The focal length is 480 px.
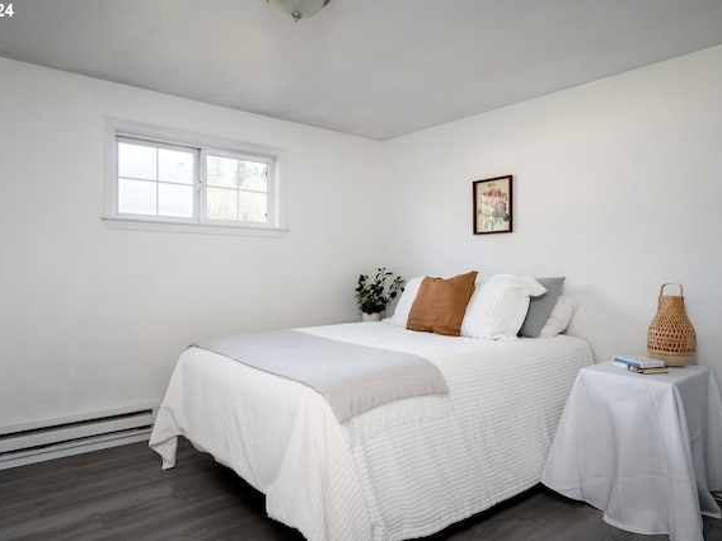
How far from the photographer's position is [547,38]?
254cm

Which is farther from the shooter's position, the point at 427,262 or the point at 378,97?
the point at 427,262

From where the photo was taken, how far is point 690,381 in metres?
2.28

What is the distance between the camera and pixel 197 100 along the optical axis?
3.56 meters

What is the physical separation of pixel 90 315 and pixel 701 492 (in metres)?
3.55

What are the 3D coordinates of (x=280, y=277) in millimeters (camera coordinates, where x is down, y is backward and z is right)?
(59, -4029, -674)

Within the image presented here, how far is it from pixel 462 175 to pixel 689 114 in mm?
1623

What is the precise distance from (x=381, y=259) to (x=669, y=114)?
2620mm

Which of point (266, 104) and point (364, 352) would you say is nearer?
point (364, 352)

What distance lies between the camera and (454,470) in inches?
82.7

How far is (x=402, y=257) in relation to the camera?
450 cm

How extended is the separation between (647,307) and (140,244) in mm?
3279

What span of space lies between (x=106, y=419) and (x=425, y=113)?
318 cm

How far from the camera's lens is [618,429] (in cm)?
227

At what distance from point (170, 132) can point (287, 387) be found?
7.68ft

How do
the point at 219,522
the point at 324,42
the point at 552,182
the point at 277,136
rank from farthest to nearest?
the point at 277,136 → the point at 552,182 → the point at 324,42 → the point at 219,522

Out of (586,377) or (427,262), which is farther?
(427,262)

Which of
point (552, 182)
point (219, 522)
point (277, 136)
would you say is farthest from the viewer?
point (277, 136)

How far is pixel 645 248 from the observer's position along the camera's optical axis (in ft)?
9.39

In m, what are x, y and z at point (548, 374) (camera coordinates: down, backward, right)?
(0.57, -2.67, 1.04)

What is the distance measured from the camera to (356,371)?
203cm

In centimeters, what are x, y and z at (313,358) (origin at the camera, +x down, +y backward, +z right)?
(42, -229, -23)

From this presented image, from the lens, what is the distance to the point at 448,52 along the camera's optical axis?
271cm
